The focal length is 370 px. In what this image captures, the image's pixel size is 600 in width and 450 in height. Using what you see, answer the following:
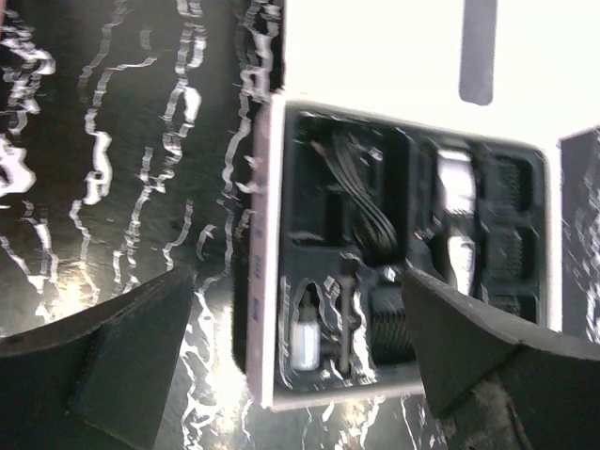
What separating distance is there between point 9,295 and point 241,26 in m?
0.260

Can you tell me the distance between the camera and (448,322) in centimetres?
10.2

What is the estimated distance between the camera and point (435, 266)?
294mm

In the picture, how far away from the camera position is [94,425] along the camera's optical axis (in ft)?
0.257

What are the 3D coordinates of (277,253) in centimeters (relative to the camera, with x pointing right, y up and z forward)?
(-1.5, -1.9, 24.5)

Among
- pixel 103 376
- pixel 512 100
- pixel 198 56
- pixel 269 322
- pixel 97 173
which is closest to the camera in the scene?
pixel 103 376

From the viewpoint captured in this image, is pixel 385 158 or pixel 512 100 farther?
pixel 512 100

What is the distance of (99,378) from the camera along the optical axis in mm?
80

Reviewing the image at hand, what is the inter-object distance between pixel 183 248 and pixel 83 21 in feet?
0.581

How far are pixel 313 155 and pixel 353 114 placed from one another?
4.1 centimetres

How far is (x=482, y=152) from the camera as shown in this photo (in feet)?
1.050

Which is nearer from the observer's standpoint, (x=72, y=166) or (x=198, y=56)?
(x=72, y=166)

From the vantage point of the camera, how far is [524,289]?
0.319 meters

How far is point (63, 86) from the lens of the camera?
0.836 feet

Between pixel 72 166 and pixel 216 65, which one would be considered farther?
pixel 216 65

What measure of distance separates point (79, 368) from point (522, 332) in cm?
9.5

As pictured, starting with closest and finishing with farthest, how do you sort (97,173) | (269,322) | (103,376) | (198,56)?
1. (103,376)
2. (269,322)
3. (97,173)
4. (198,56)

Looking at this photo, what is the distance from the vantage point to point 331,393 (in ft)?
0.829

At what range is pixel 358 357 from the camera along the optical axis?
265 mm

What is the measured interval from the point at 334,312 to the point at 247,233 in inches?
3.65

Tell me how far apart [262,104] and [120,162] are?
0.120 meters

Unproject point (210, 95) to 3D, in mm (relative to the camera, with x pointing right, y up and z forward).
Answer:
(-71, 102, 290)

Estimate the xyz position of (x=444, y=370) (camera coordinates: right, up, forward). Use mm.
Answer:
(41, -42, 104)
